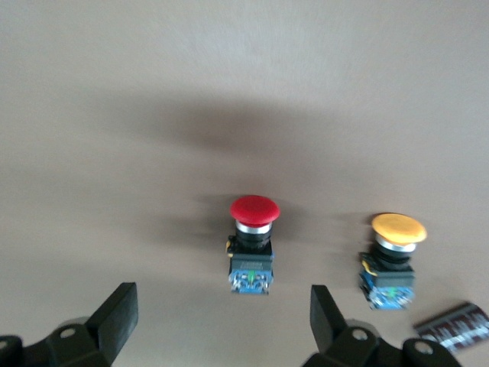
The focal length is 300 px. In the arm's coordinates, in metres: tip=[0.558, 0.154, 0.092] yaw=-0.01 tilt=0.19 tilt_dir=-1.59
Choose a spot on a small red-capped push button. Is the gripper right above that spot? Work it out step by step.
Small red-capped push button: at (252, 243)
Where the gripper would land: (232, 219)
Gap right in the picture ~ 0.016 m
Gap up in the picture ~ -0.009 m
Picture right, in the arm's axes = (cos(yaw), sin(yaw)) = (cos(-0.01), sin(-0.01)) = (1.000, -0.010)
Picture up, in the arm's axes = (-sin(yaw), cos(yaw)) = (0.010, 1.000)
Move = gap right * picture right + gap up * picture up = 0.016 * (1.000, -0.010) + (-0.009) * (0.010, 1.000) = (0.016, -0.009) m
New position = tip + move = (0.558, 0.154) + (0.016, -0.009) = (0.574, 0.145) m
Distance to move = sqrt(0.016**2 + (-0.009)**2) = 0.018 m
Lined up (within 0.02 m)? 0.018 < 0.02, so yes
